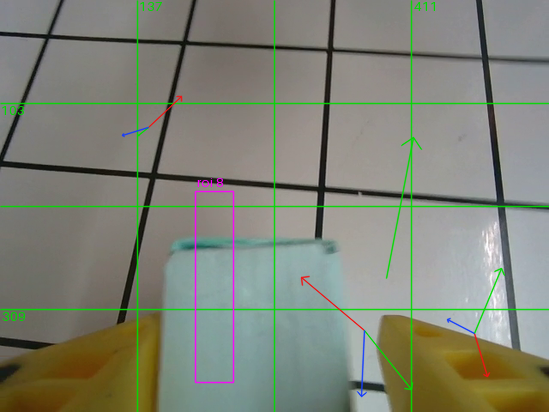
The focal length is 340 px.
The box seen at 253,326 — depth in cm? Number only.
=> 8.0
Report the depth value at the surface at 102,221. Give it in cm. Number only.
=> 19.6
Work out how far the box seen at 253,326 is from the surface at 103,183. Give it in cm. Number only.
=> 16.3
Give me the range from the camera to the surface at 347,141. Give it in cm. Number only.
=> 20.4
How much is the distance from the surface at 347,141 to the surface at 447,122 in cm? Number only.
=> 6.2
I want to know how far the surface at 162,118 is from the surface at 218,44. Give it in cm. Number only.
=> 6.6
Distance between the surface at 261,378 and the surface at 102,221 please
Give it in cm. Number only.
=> 15.6
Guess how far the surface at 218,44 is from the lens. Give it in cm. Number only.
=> 23.2
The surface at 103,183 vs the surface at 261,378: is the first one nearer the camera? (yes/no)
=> no
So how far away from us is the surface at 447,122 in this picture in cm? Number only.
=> 20.5
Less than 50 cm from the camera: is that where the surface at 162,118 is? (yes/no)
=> yes
